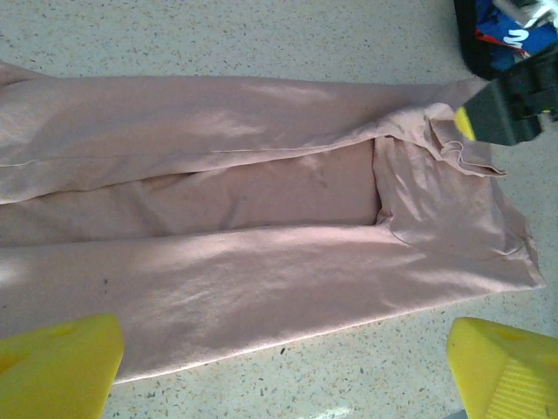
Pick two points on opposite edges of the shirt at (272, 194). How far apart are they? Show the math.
Real size ≈ 26.0 cm
Edge pixels: (272, 79), (272, 345)
Size in the image = 345 - 79 = 266 px
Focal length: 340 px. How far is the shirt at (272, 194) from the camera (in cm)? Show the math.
Depth = focal length · real size / size in the image = 340 · 26.0 / 266 = 33.2 cm
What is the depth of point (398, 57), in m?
0.460
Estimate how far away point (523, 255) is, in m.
0.428
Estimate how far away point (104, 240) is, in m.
0.260
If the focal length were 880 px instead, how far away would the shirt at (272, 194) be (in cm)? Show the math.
Depth = focal length · real size / size in the image = 880 · 26.0 / 266 = 86.0 cm
